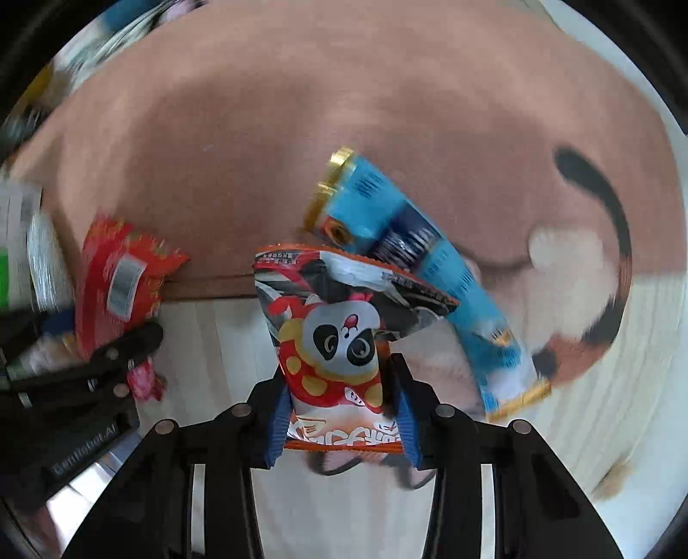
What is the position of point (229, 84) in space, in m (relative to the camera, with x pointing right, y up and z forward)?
(-0.078, 0.145, 0.130)

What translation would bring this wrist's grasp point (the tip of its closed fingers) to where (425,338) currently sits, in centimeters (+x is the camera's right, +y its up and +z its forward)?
(5.0, 0.8, 2.6)

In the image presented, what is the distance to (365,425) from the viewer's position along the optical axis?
9.5 cm

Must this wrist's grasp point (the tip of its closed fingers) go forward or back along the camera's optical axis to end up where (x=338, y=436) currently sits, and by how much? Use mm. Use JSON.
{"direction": "back", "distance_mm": 34}

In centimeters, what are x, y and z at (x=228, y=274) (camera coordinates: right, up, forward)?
(-7.0, 1.0, 15.4)

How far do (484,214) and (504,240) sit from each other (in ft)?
0.07

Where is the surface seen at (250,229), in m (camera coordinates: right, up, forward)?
(-0.054, 0.037, 0.148)

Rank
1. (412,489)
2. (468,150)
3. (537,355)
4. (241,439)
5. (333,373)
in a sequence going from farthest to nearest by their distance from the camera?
(412,489) > (537,355) > (468,150) > (333,373) > (241,439)

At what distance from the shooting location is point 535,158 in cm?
13.1

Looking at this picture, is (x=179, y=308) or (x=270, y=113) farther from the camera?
(x=179, y=308)

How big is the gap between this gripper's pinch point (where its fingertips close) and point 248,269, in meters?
0.08

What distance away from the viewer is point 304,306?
0.09 meters

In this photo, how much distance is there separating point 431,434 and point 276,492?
0.688ft

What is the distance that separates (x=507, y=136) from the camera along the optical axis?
0.426 feet

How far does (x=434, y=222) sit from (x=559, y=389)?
186 millimetres

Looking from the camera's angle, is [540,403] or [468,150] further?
[540,403]

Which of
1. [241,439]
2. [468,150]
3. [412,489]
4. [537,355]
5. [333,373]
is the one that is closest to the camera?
[241,439]

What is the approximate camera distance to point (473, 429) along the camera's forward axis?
0.06 m

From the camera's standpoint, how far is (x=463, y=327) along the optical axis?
146 mm

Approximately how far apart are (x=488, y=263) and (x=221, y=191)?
17.2 centimetres

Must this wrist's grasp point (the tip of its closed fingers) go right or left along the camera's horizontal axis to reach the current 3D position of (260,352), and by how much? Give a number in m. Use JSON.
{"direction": "left", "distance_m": 0.053}

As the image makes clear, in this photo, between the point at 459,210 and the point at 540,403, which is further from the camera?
the point at 540,403

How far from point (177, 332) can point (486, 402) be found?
0.23 m

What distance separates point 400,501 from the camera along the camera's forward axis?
0.612 feet

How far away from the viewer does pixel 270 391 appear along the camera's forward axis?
0.278 ft

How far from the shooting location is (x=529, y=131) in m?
0.13

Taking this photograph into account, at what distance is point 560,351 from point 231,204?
0.867 ft
